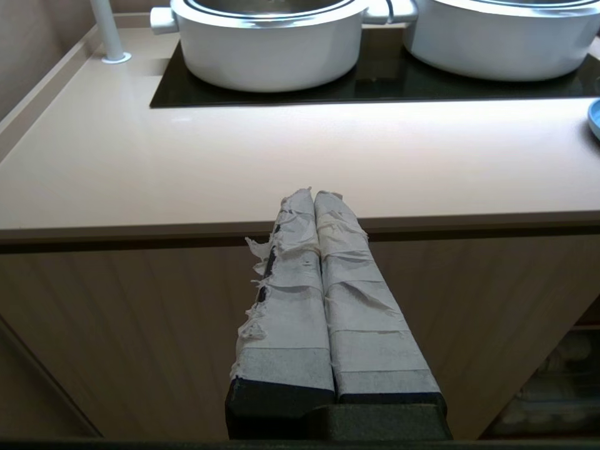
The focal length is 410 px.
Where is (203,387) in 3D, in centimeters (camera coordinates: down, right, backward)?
(28.2, -16.8, -69.5)

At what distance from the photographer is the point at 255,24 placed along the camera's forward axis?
58.6 centimetres

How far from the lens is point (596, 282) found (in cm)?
55.2

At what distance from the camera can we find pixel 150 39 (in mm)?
877

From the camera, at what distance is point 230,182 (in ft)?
1.626

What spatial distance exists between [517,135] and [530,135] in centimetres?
2.0

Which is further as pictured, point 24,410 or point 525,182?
point 24,410

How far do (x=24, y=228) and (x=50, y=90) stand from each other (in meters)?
0.335

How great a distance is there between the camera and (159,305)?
1.737ft

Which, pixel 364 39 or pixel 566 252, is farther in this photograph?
pixel 364 39

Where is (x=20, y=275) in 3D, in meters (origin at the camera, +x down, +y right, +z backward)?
(0.062, -0.342, -0.478)

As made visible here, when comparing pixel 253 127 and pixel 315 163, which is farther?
pixel 253 127

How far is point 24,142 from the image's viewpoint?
1.827ft

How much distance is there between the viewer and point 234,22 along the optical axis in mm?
591

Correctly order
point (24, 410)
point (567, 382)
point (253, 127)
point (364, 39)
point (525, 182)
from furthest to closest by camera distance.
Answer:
1. point (567, 382)
2. point (364, 39)
3. point (24, 410)
4. point (253, 127)
5. point (525, 182)

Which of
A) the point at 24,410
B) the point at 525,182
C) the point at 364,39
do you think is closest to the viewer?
the point at 525,182

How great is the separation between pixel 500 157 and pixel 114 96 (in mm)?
599

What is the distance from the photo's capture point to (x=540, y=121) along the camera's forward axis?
2.029 ft

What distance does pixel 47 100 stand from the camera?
640mm

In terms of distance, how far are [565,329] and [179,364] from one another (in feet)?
1.955

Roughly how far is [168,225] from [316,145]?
233mm

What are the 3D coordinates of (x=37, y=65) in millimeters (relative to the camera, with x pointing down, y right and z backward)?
(-292, -481, -722)

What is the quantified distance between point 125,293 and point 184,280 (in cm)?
8.3
